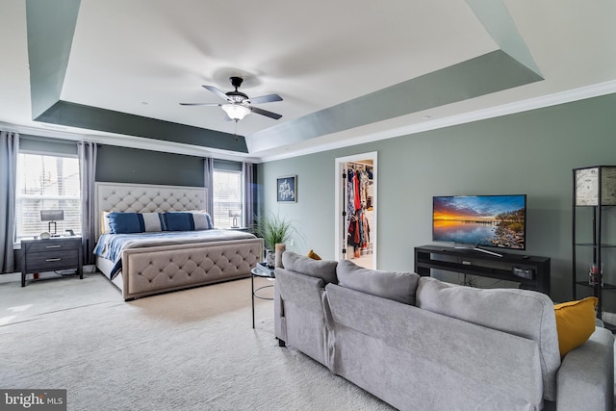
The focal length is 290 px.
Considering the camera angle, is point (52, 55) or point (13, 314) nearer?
point (52, 55)

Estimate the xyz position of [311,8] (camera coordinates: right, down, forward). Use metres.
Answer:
(0.02, -1.43, 2.14)

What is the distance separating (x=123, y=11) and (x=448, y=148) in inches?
152

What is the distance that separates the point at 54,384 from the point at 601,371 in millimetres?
3132

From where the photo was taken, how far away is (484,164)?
376 cm

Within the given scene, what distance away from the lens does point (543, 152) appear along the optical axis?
332 centimetres

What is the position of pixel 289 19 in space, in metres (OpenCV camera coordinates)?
(-0.14, -1.43, 2.28)

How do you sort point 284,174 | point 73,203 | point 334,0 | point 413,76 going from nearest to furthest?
1. point 334,0
2. point 413,76
3. point 73,203
4. point 284,174

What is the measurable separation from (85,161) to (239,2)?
4659 mm

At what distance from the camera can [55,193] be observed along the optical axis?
5.03 meters

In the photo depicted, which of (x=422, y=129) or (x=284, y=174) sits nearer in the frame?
(x=422, y=129)

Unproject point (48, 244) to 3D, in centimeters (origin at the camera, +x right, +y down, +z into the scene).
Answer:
(-398, 59, 452)

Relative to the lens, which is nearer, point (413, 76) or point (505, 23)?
point (505, 23)

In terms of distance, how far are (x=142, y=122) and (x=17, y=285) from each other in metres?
3.11

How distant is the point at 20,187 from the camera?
187 inches

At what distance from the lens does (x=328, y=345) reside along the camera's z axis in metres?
2.15

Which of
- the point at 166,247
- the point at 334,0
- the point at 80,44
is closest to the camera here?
the point at 334,0

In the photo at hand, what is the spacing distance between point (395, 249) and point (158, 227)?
424 cm

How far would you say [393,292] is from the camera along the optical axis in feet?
5.66

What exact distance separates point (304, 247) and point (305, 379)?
4145 mm

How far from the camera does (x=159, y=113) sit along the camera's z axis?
4664 millimetres

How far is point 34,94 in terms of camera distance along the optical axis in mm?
3539

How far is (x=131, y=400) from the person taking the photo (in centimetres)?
190
